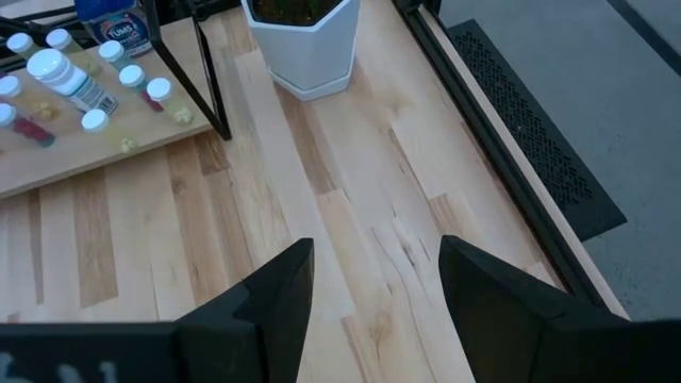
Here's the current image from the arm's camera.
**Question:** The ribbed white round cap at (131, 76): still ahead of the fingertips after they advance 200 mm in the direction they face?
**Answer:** Yes

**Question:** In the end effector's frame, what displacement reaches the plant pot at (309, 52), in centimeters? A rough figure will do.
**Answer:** 5 to the left; 7 up; 34 forward

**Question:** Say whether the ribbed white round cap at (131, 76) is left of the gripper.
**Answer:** Yes

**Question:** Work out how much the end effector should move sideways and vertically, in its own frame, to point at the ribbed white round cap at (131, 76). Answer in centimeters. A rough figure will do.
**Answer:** 26 to the left; 5 up

